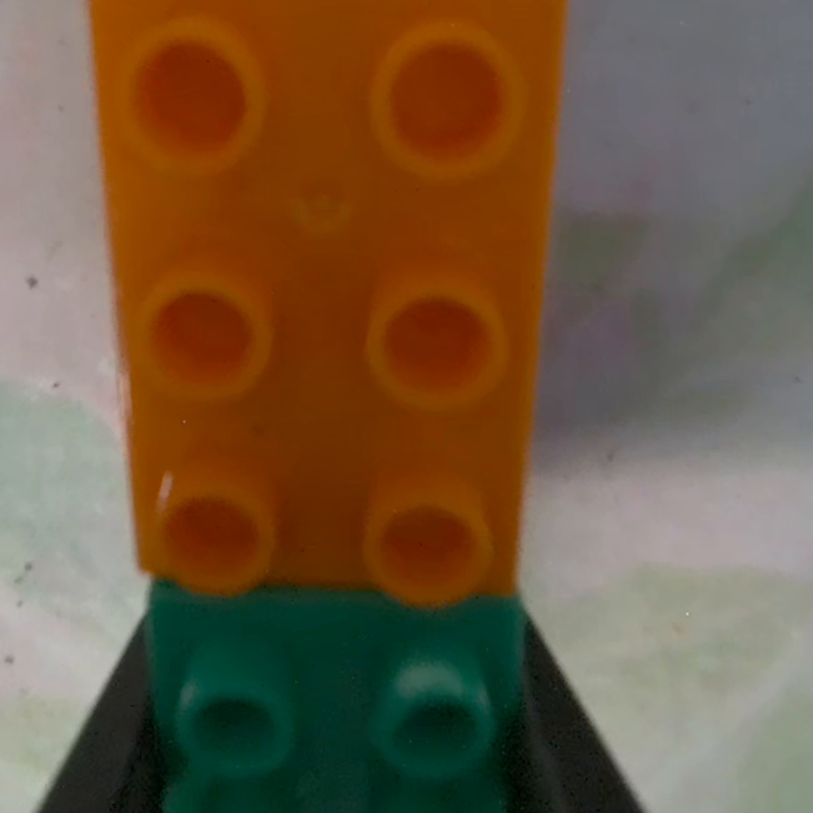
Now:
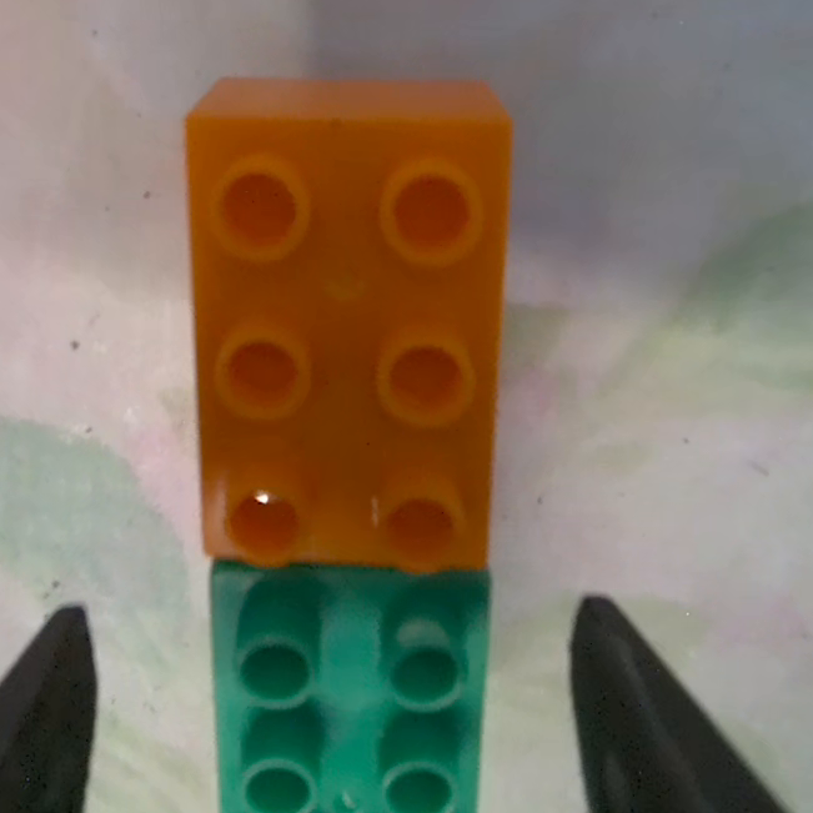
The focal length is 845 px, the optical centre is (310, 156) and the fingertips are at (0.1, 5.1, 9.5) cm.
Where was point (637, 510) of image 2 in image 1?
[733, 465]
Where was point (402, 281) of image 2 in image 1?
[403, 203]
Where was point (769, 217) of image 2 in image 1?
out of view
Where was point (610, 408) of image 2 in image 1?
[701, 342]
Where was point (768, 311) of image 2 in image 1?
out of view
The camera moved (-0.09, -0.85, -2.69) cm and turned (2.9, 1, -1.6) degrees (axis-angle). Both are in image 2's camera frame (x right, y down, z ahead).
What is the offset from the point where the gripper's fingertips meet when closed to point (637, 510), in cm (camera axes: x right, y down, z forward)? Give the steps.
In image 1: (733, 465)
Lens distortion: small
Corrected for the turn = (733, 465) rotated by (-2.9, -1, 1.6) degrees = (714, 523)
Shift in x = 714 − 637 = 77 px
Pixels from centre = 714 − 310 = 404 px
Depth = (focal length × move right − pixels from centre × move ahead) ÷ shift = (845 × (-0.09) − 404 × (-2.69)) ÷ 77 = (-76.05 − (-1086.76)) ÷ 77 = 1010.71 ÷ 77 = 13.1 cm
Right of the camera ≈ 5.1 cm
Down from the camera ≈ 5.1 cm
From the fingertips = (right, down, depth) − fingertips = (5.1, 5.1, 13.1) − (0.1, 5.1, 9.5) = (5.0, 0.0, 3.6) cm
If I closed now, would that point be between the fingertips? no
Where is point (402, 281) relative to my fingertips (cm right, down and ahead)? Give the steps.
In image 1: (403, 203)
Lens distortion: small, but non-square pixels can throw off triangulation
Estimated depth ≈ 8.5 cm
Right of the camera = (x − centre x) × depth ÷ focal length = (402 − 310) × 8.5 ÷ 845 = 0.9 cm
Down from the camera = (y − centre y) × depth ÷ focal length = (281 − 156) × 8.5 ÷ 845 = 1.3 cm
From the fingertips = (right, down, depth) − fingertips = (0.9, 1.3, 8.5) − (0.1, 5.1, 9.5) = (0.8, -3.8, -1.0) cm
If I closed now, would that point be between the fingertips? no
